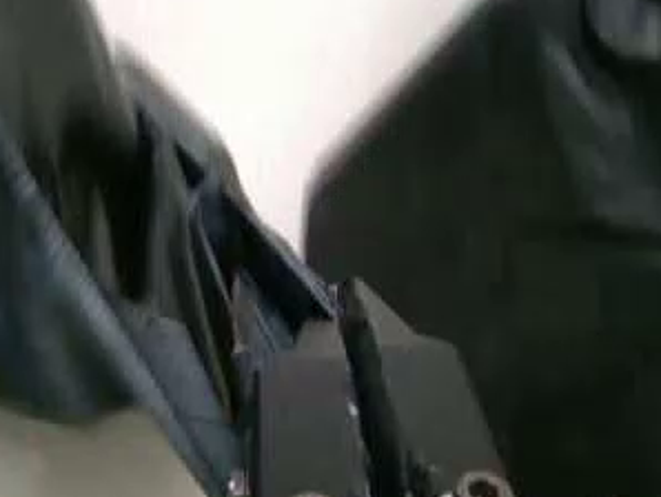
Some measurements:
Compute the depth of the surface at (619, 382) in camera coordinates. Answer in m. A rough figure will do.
0.32
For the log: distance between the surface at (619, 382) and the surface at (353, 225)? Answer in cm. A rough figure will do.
14
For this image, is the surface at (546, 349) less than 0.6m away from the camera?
Yes
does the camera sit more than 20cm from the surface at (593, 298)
Yes
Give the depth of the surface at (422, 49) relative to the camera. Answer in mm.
408
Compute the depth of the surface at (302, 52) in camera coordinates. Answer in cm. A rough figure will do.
46
